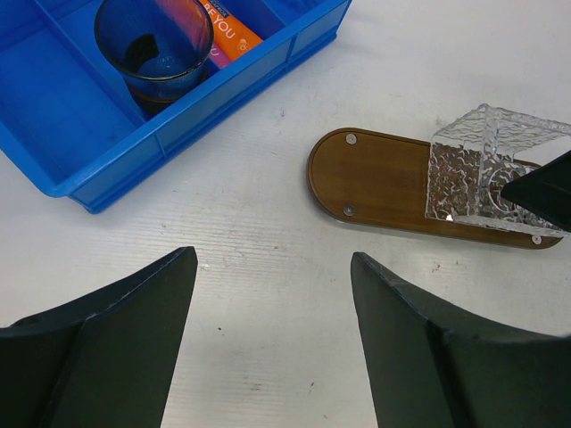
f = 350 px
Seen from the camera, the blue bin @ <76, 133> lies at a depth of 13.1 inches.
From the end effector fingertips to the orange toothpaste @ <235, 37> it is 11.8 inches.
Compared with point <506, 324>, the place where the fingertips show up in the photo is higher.
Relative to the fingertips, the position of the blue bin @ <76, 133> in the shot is higher.
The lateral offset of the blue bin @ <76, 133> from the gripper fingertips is 7.7 inches left.
